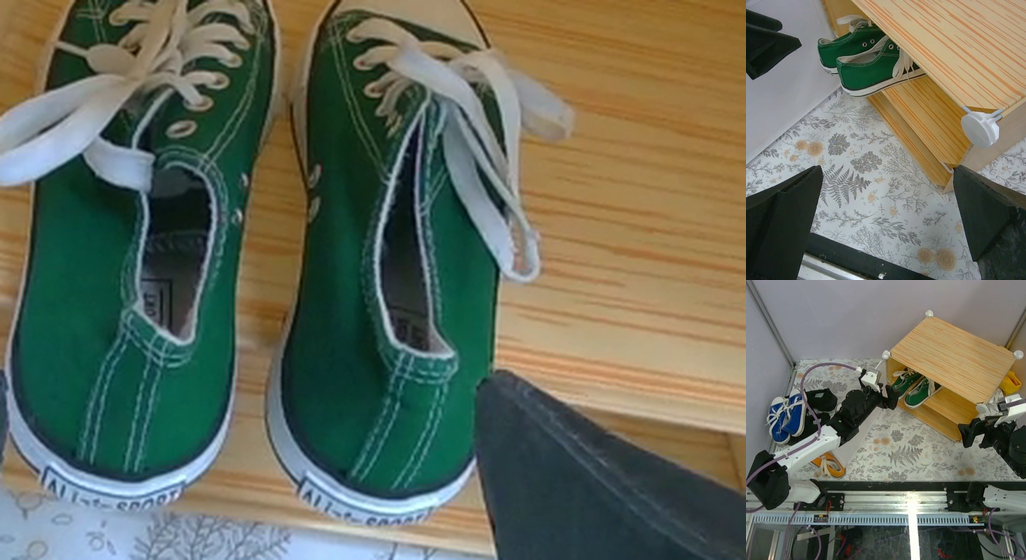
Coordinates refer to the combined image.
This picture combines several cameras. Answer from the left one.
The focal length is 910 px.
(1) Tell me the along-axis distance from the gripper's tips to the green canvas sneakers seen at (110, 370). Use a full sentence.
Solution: Measured along the approach axis, the fingertips are short of the green canvas sneakers seen at (110, 370) by 0.049 meters.
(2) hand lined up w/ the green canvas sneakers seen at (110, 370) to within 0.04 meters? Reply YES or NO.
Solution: NO.
